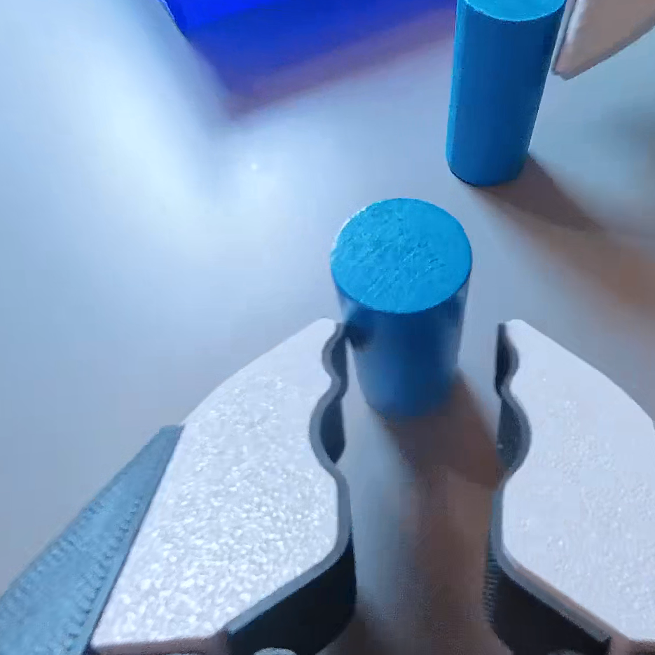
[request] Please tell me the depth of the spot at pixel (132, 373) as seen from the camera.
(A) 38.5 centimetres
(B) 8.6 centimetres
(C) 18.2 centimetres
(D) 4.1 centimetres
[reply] (C) 18.2 centimetres
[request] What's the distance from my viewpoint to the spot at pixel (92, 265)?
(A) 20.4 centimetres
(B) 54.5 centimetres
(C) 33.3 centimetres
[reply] (A) 20.4 centimetres
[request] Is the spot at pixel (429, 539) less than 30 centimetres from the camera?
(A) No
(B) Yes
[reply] (B) Yes
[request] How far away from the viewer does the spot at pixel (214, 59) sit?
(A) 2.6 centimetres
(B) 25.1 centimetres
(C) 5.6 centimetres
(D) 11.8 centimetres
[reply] (B) 25.1 centimetres
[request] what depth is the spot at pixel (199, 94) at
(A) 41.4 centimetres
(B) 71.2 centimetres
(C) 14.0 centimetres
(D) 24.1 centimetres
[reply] (D) 24.1 centimetres
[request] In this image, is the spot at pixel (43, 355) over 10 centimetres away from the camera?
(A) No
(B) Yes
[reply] (B) Yes
